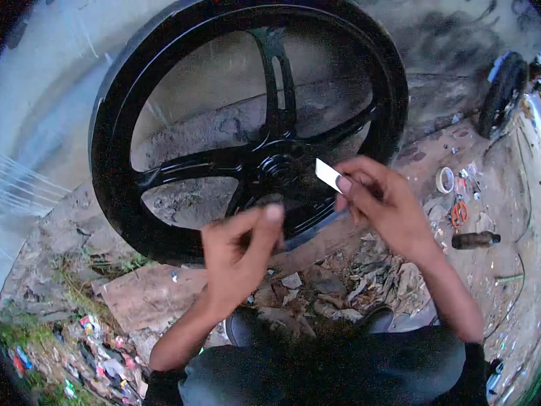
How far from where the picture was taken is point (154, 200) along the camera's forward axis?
16.12 inches

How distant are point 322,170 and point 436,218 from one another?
2.147ft

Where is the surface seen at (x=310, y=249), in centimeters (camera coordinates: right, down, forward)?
(11.0, 12.6, 55.1)

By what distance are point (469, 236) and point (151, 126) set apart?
3.637 ft

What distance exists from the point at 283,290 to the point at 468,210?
2.770 ft

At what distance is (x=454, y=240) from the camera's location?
56.8cm

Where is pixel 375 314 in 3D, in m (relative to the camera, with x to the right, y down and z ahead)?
(0.331, 0.359, 0.530)

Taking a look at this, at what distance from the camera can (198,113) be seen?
318 mm

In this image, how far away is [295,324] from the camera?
523mm

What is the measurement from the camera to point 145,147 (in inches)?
12.19

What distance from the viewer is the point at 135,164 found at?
31.0cm

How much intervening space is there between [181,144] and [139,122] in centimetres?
9.6

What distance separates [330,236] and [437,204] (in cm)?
45.1

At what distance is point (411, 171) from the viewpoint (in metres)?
0.57

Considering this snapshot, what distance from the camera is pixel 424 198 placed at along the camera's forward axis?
59.0 centimetres

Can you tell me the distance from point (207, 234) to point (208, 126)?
8.25 inches

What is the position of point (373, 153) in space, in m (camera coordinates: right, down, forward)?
(0.182, -0.089, 0.330)

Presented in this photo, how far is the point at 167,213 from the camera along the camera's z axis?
453 millimetres
